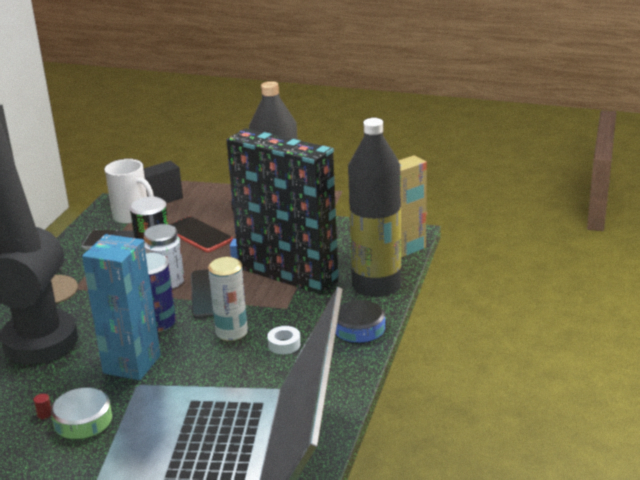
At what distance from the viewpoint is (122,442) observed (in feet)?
4.817

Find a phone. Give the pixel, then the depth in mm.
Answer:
(201, 234), 2008 mm

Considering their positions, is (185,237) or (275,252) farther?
(185,237)

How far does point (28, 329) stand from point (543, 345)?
1.523 m

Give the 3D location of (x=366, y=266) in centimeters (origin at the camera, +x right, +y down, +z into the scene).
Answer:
(8.0, 4.6, 177.2)

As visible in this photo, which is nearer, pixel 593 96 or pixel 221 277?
pixel 221 277

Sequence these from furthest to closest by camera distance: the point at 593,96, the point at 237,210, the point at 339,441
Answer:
1. the point at 593,96
2. the point at 237,210
3. the point at 339,441

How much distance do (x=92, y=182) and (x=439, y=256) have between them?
4.437 ft

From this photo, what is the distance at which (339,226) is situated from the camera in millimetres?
2030

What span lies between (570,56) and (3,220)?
2.991m

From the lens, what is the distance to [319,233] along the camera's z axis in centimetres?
175.2

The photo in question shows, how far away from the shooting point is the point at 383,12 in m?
4.253

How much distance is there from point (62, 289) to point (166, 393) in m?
0.402

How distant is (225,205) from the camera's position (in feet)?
6.992

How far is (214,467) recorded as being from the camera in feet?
4.633

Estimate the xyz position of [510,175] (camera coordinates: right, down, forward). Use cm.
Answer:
(67.5, -22.8, 364.6)

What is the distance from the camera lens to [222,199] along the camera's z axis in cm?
215.6

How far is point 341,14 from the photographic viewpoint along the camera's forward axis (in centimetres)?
432.0
